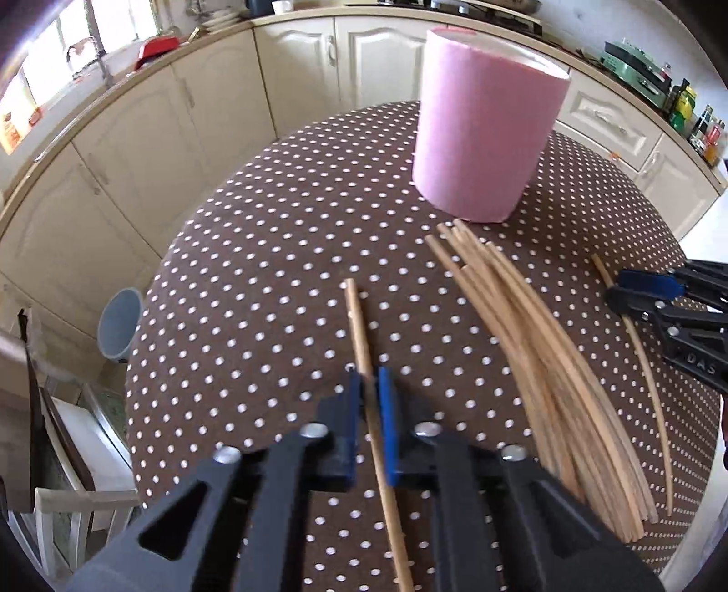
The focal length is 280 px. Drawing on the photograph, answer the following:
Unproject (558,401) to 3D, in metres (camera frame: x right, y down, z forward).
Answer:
(0.096, 0.048, 0.109)

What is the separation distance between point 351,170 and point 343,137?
0.049 meters

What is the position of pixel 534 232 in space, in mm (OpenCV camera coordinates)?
(110, -47, 155)

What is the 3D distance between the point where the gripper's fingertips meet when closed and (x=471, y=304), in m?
0.063

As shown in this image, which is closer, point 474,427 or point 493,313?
point 474,427

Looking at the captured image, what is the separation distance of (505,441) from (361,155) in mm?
202

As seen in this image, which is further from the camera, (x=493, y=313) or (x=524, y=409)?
(x=493, y=313)

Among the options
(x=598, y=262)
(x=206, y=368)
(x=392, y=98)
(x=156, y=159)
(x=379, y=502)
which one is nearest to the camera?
(x=379, y=502)

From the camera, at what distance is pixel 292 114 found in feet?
3.614

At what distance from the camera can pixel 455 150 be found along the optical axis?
0.135 metres

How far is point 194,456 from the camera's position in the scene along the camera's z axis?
100 millimetres

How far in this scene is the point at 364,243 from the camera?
0.489 ft

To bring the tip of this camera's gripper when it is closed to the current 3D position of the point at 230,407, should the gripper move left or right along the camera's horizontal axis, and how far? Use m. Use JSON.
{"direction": "left", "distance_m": 0.062}

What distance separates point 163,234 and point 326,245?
3.574 feet

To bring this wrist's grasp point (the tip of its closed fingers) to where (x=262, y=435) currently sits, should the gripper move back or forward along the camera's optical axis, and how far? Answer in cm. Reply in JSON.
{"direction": "back", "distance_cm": 2.4}

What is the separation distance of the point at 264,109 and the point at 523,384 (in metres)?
1.484

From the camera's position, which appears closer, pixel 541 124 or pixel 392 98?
pixel 541 124

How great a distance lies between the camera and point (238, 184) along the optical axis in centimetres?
17.5

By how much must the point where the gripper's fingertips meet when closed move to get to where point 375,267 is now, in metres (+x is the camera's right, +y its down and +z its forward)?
(0.005, -0.053, 0.012)

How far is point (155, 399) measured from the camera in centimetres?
11.0

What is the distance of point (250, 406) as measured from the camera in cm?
11.2

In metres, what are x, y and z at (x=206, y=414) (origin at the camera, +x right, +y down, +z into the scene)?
(-0.076, 0.052, 0.110)

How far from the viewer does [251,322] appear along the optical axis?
0.425 ft

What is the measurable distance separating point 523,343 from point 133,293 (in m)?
1.007

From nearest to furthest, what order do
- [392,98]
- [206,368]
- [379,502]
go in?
1. [379,502]
2. [206,368]
3. [392,98]

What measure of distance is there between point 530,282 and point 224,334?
166 mm

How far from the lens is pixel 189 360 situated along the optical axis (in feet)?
0.395
